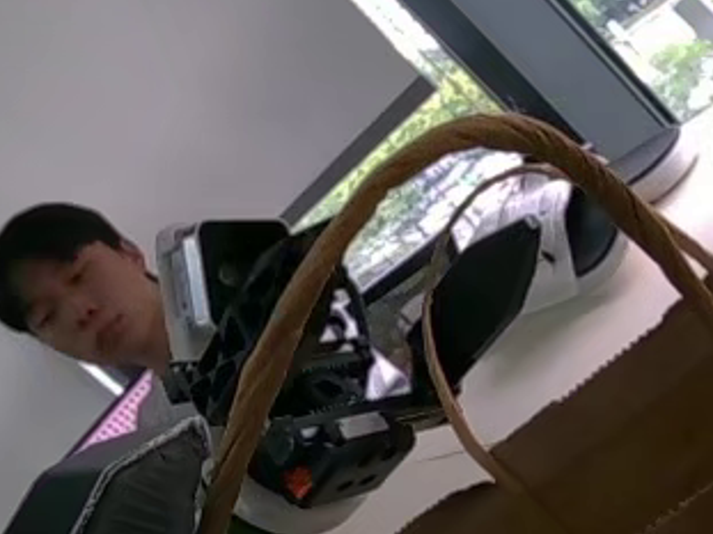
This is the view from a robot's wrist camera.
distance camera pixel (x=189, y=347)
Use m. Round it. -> About 0.31 m
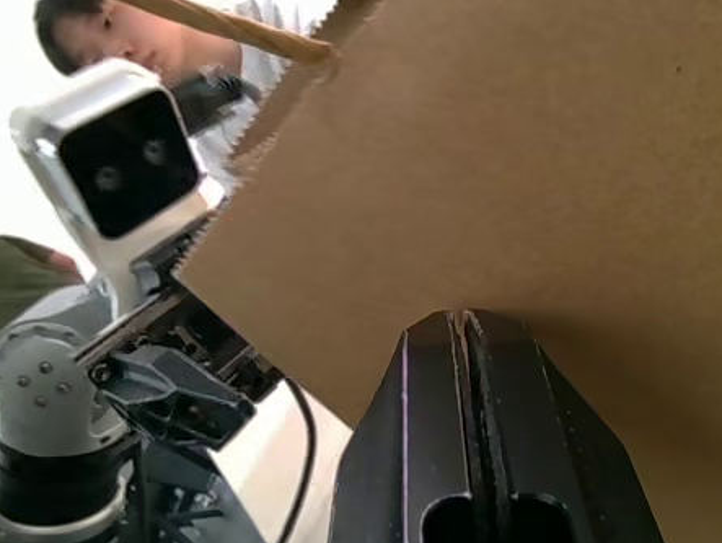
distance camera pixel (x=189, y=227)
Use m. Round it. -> About 0.20 m
